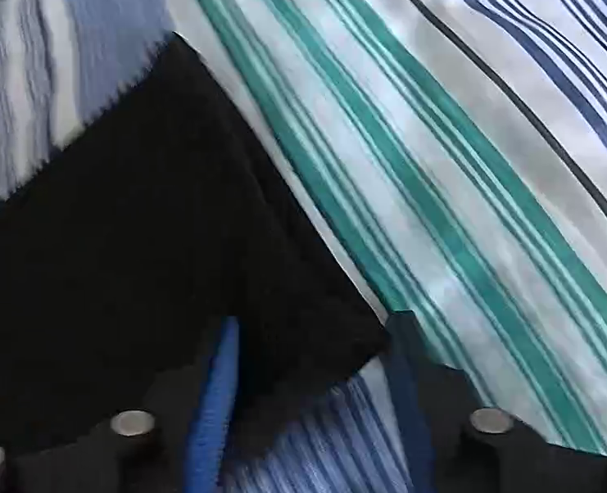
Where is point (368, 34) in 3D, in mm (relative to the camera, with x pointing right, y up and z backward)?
(20, 63, -141)

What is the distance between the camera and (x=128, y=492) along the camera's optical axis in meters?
0.065

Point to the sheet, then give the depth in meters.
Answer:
[545, 92], 0.118 meters

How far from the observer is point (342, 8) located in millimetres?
148

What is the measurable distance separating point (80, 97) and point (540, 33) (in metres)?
0.164

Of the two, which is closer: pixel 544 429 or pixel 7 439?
pixel 544 429

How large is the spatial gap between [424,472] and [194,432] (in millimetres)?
38

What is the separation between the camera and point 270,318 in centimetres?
12.5

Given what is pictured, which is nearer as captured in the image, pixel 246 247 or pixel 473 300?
pixel 473 300

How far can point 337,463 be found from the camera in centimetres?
11.0

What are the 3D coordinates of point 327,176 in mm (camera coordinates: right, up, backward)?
(6, 18, -132)

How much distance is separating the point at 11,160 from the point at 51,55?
0.176ft

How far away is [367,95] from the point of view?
13.5 centimetres

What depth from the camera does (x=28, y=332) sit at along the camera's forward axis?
0.482 feet

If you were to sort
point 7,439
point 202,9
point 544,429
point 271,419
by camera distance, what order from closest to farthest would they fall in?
point 544,429 → point 271,419 → point 7,439 → point 202,9

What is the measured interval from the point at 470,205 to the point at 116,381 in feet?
0.349

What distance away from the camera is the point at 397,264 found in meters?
0.119

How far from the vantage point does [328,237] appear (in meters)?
0.127
